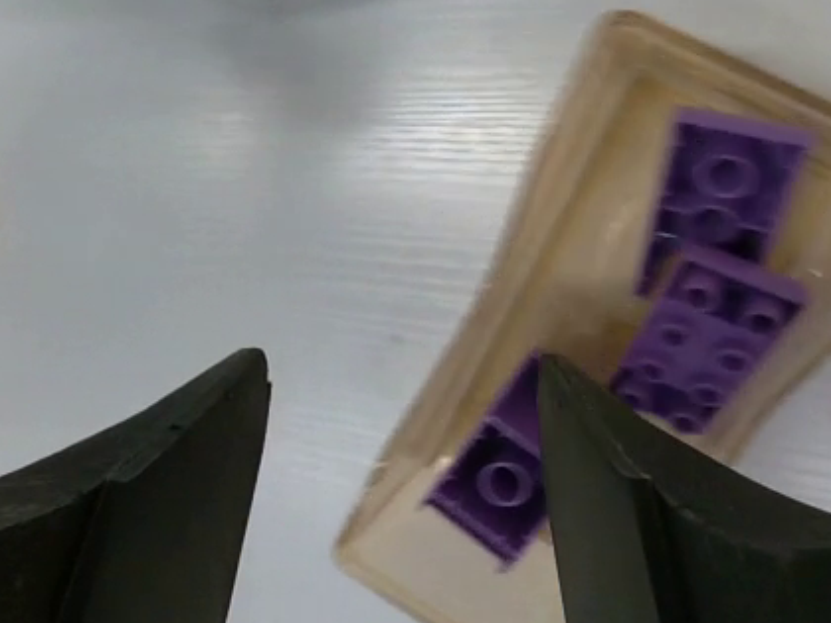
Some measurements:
With x increasing rightward in the image, would sorting the list [the purple brick seen at (x=487, y=493), the purple lego seen at (x=735, y=167)] by descending x leave it unchanged?
No
After a quarter turn clockwise of the image, which of the purple lego seen at (x=735, y=167) or the purple brick seen at (x=487, y=493) lies closer to the right edge?
The purple lego
Rotate the picture so its left edge becomes the top. Is the purple lego seen at (x=735, y=167) now below or above the purple brick seen at (x=487, y=493)?
Below
If pixel rows were numbered from the bottom of the photo upward, which of the purple lego seen at (x=735, y=167) or the purple brick seen at (x=487, y=493) would sit on a lower-numbered row?
The purple brick
